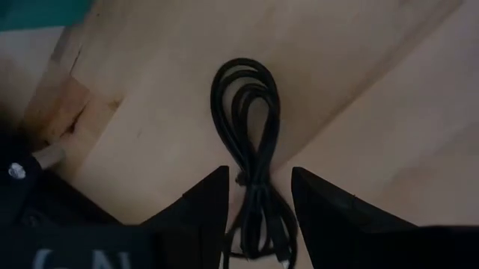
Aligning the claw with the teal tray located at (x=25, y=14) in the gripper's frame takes 101 mm to the left and 69 mm up.
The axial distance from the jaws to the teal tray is 16 mm.
